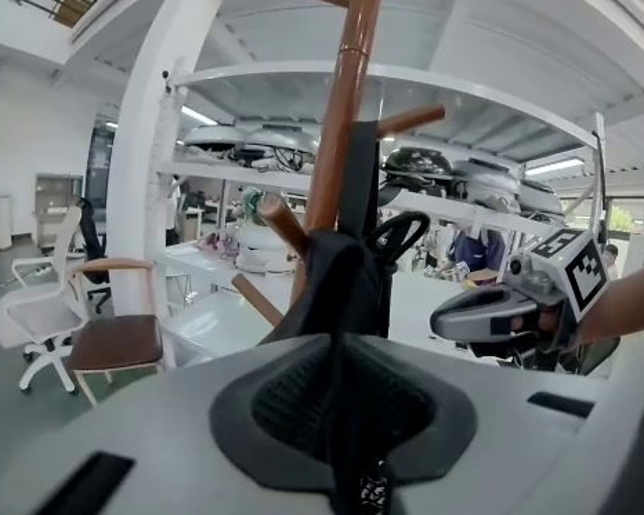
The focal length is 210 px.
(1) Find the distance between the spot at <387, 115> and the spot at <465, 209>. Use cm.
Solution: 69.7 cm.
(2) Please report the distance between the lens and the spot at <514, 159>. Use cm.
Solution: 96.8 cm.
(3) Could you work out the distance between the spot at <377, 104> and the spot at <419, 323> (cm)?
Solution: 99.4 cm.
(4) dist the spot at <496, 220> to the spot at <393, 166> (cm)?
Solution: 44.7 cm.
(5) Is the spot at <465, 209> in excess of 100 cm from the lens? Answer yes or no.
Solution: No.
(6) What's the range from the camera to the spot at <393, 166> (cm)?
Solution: 77.2 cm.
